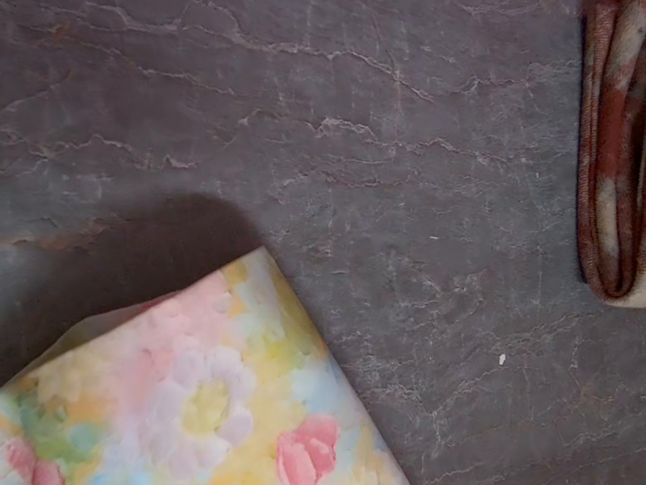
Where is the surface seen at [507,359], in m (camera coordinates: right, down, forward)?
(0.123, 0.077, 0.344)

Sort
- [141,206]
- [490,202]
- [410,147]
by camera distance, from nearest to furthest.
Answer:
[141,206] < [410,147] < [490,202]

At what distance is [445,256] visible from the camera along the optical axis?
31.7 cm

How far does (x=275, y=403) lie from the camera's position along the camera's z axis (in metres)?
0.20

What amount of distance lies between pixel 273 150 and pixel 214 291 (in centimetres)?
9.6

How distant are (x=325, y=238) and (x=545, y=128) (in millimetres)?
213

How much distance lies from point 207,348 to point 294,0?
0.19 m

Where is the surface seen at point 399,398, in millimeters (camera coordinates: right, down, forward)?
(44, 89, 288)

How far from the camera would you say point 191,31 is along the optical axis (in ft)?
0.74

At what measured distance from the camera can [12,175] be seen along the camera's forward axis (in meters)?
0.17

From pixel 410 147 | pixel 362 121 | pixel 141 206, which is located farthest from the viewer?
pixel 410 147

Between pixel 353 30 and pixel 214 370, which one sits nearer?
pixel 214 370

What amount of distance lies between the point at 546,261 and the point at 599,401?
0.12 m

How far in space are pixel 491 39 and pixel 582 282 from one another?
7.38 inches

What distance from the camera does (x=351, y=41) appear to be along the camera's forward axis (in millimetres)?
284

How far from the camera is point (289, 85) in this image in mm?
258

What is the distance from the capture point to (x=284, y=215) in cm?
25.0

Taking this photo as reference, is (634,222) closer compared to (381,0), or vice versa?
(381,0)

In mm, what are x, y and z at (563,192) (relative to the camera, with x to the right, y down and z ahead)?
(177, -34, 390)

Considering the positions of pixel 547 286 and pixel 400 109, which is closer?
pixel 400 109

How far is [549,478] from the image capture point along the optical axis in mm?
362

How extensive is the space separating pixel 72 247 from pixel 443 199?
9.05 inches

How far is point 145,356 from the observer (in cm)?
15.9
